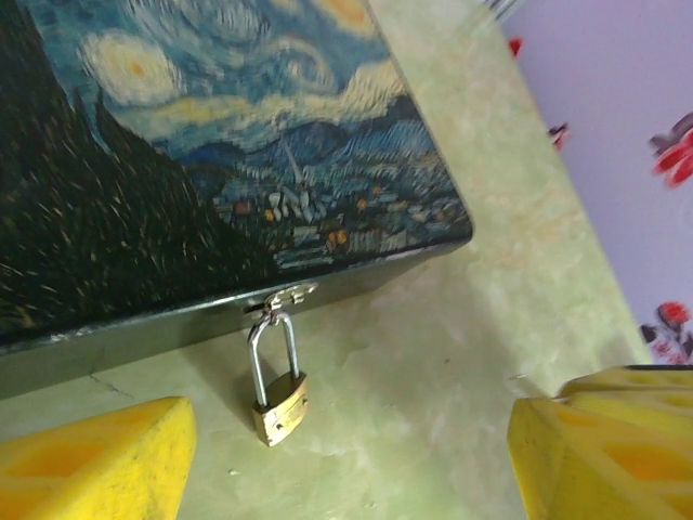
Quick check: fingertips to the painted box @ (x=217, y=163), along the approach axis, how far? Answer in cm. Close to 8.3 cm.
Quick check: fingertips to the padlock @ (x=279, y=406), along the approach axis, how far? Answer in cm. Close to 6.9 cm.
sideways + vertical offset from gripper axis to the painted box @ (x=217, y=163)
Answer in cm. It's 5.0 cm to the left and 2.8 cm up in the gripper's frame.
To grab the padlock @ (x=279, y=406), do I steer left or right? My answer: left.
